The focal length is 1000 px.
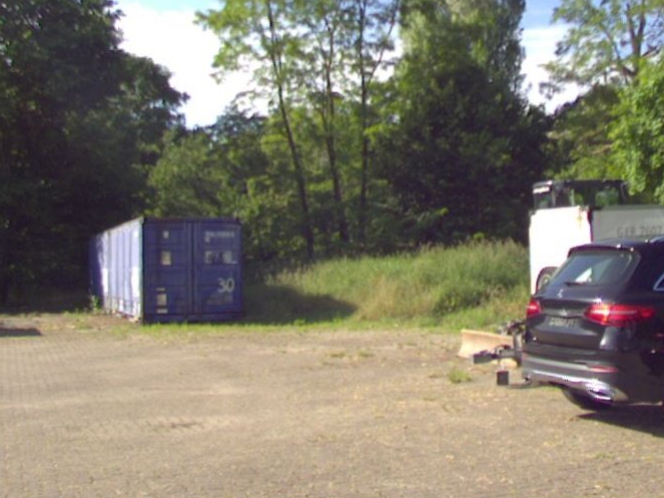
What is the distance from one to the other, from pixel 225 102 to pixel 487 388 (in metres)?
30.7

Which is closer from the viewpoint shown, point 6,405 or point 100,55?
point 6,405

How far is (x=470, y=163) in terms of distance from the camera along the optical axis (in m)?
38.7

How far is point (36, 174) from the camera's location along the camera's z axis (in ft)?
132

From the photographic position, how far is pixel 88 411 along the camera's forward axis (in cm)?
1031

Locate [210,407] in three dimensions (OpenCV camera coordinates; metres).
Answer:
(-1.28, 1.63, 10.57)

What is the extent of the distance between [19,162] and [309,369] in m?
37.0

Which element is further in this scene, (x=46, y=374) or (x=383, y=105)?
(x=383, y=105)

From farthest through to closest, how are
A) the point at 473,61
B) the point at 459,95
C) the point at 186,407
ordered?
the point at 473,61 > the point at 459,95 > the point at 186,407

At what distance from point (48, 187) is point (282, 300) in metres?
15.9

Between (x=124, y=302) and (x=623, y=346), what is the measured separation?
69.2 feet

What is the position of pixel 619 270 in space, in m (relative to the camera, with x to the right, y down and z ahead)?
(2.72, 0.19, 9.43)

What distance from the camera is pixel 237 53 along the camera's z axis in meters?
40.0

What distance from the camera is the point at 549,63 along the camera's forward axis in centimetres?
3521

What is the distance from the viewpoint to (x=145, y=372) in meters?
14.0

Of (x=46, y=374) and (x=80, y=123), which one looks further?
(x=80, y=123)

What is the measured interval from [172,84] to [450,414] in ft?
192

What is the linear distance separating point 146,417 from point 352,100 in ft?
116

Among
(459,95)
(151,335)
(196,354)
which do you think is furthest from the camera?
(459,95)

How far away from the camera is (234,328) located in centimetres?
2184

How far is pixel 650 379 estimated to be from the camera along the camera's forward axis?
7843 millimetres

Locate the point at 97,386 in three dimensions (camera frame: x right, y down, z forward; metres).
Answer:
(-2.98, 1.70, 12.77)

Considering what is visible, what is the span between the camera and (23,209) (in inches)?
1491
